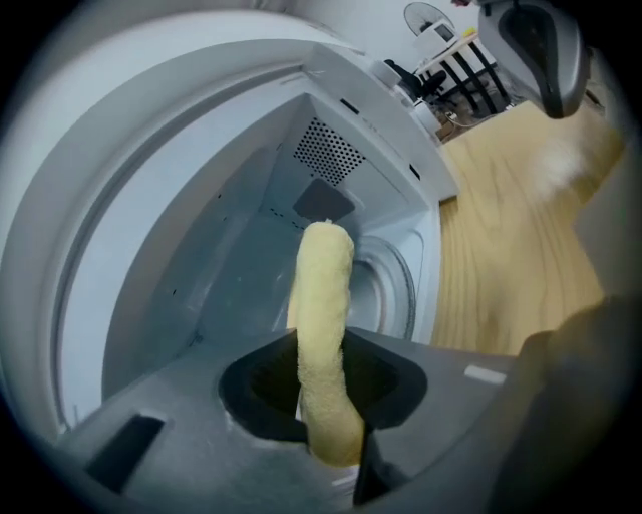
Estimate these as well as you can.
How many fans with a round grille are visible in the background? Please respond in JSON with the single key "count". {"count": 1}
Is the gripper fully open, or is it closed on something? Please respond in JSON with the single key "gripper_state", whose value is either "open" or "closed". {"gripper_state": "closed"}
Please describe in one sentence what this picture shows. A wide-angle view from a gripper shows a soft, pale yellow, rolled item in front of the open interior of a white appliance resembling a microwave oven, with a light wooden surface to the right.
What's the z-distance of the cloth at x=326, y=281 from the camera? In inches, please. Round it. About 4 inches.
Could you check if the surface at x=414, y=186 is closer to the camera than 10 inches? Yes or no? Yes.
